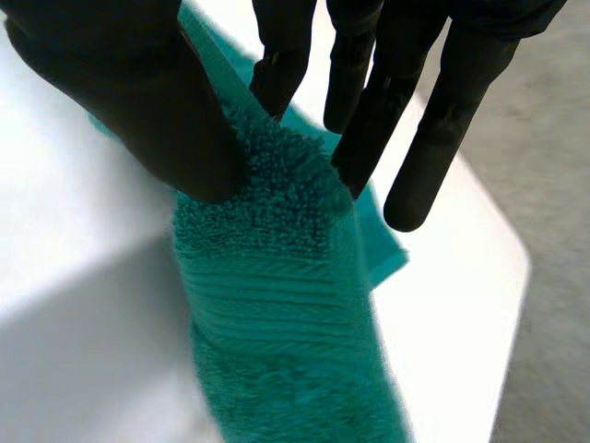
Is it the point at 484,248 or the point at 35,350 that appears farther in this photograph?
the point at 484,248

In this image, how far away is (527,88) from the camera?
554 millimetres

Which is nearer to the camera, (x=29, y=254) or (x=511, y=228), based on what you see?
(x=29, y=254)

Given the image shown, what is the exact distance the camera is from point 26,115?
0.748 ft

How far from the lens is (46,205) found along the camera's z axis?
0.214 meters

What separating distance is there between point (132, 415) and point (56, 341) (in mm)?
58

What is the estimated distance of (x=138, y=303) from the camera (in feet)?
0.731

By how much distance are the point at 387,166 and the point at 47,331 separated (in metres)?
0.412

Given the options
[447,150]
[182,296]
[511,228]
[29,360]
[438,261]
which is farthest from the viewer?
[511,228]

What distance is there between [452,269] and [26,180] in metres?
0.443

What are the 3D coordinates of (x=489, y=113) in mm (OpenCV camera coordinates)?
(329, -176, 601)

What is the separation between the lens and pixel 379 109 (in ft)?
0.477

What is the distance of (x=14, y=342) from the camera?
7.16 inches

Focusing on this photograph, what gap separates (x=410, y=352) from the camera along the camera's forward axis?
0.348m

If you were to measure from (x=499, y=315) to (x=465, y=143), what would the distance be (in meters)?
0.310

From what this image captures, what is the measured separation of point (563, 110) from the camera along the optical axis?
53.7 cm

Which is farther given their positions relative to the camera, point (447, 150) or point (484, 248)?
point (484, 248)

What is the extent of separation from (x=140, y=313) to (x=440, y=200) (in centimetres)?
43.4

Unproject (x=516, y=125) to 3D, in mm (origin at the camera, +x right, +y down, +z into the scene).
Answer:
(364, -151, 583)

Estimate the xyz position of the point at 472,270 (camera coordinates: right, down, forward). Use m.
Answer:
(0.246, 0.071, 0.491)

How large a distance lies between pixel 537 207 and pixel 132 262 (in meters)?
0.649

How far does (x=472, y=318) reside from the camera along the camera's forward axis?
43.9 cm

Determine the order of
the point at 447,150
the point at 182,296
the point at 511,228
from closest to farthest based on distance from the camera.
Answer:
1. the point at 447,150
2. the point at 182,296
3. the point at 511,228
